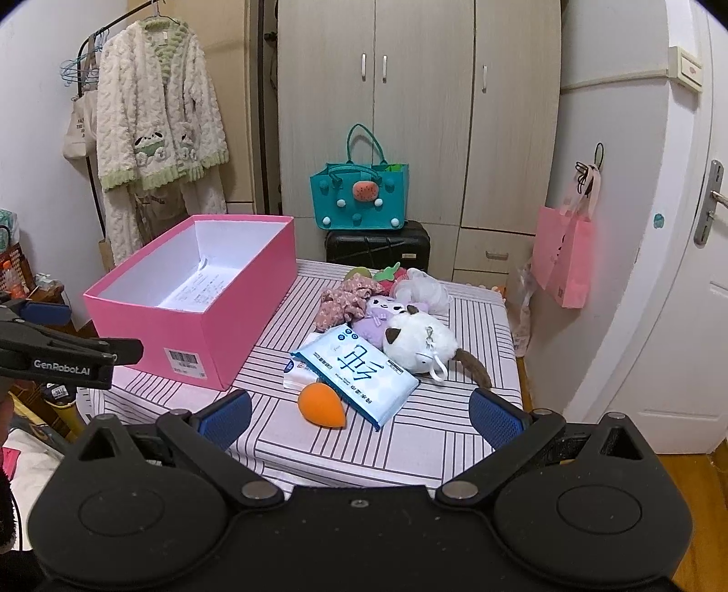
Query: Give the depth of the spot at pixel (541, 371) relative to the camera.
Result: 1122 millimetres.
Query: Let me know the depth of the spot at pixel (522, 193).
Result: 1123 millimetres.
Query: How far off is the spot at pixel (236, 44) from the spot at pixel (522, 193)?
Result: 1264 millimetres.
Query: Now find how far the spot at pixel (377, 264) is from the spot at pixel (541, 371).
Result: 724 millimetres.
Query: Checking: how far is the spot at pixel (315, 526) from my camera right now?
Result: 52 millimetres.
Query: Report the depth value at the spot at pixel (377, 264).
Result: 1100 millimetres.
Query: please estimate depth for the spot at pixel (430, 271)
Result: 1349 millimetres.
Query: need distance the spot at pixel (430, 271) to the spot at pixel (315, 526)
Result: 1348 millimetres.
